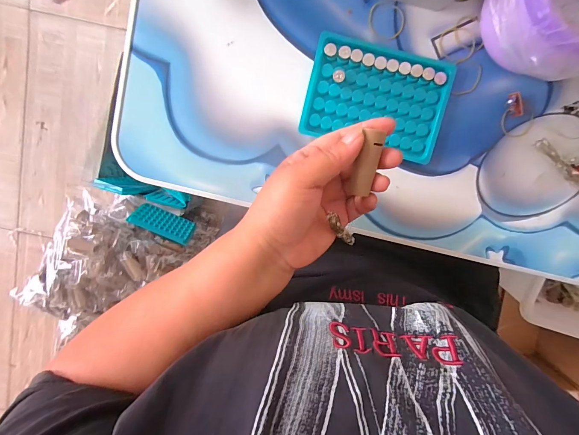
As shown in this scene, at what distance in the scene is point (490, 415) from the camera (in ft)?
0.527

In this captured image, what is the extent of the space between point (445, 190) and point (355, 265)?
0.120 m

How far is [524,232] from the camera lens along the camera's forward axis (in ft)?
0.960

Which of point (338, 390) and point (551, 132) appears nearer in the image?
point (338, 390)

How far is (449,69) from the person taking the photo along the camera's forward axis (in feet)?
0.885

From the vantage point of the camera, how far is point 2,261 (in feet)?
2.872

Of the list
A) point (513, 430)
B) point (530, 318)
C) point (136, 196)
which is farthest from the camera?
point (136, 196)

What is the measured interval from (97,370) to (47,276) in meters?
0.466

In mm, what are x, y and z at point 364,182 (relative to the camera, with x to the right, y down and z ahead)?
(57, -26, 217)

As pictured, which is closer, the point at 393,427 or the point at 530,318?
the point at 393,427

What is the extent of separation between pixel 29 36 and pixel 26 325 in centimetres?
82.6

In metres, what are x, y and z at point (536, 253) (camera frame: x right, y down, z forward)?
(0.258, 0.038, 0.296)

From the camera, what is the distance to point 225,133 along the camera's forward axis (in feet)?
0.943

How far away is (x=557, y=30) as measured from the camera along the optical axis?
7.51 inches

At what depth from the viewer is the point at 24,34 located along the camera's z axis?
2.612 ft

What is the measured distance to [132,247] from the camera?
0.586 meters

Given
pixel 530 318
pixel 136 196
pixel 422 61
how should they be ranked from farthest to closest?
pixel 136 196
pixel 530 318
pixel 422 61

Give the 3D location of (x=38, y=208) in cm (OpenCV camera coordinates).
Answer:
(-72.2, -2.6, 84.7)

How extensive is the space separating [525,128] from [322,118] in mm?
201

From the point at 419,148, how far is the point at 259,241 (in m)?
0.188

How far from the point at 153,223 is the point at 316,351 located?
558 mm

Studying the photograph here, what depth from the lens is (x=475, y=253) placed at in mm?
297
